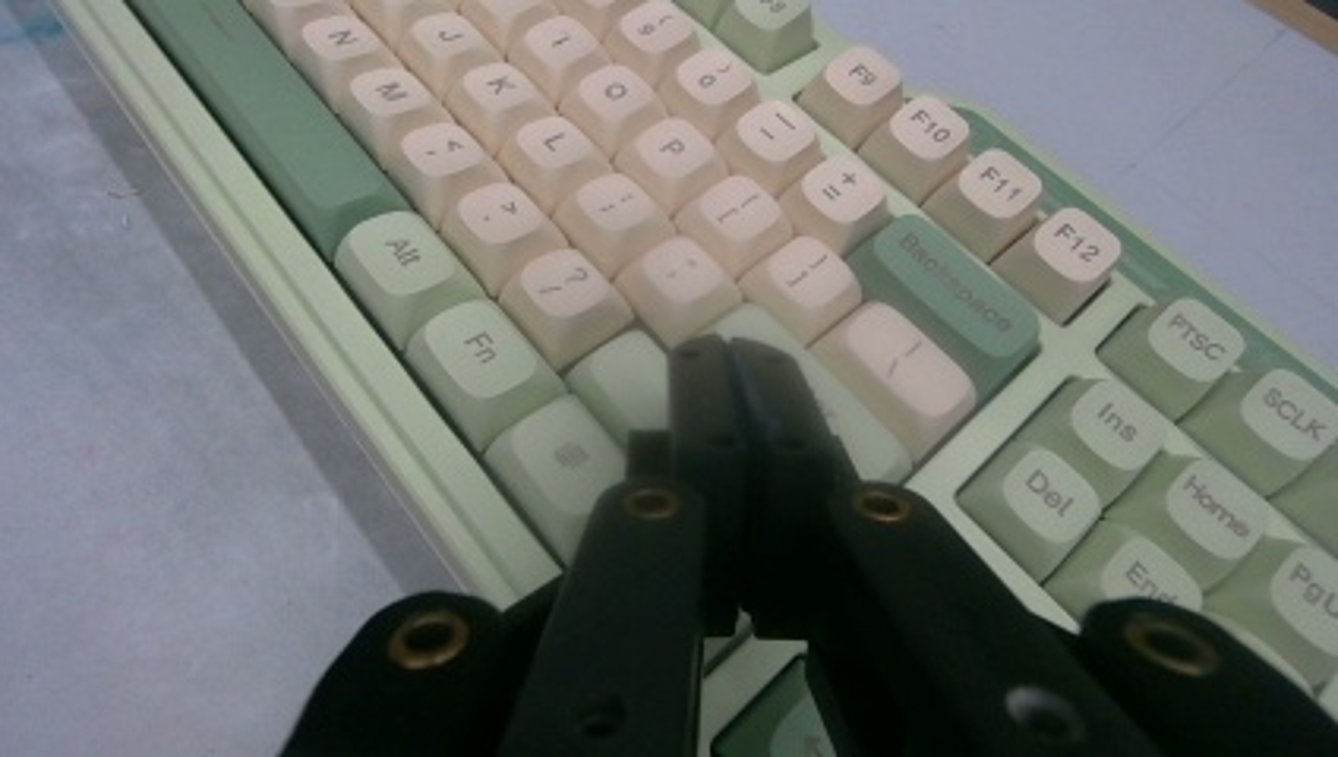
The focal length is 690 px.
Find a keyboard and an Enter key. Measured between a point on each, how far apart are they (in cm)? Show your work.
Keyboard: pixel (522, 187), depth ≈ 13.4 cm
Enter key: pixel (923, 275), depth ≈ 12.7 cm
Offset across the image ≈ 7.8 cm
Depth offset = 13.4 - 12.7 = 0.7 cm
Straight-line distance = √(offset across the image² + depth offset²) = √(7.8² + 0.7²) = 7.8 cm
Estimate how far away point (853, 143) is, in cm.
14.8
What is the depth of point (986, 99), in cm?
22.0
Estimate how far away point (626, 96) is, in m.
0.142
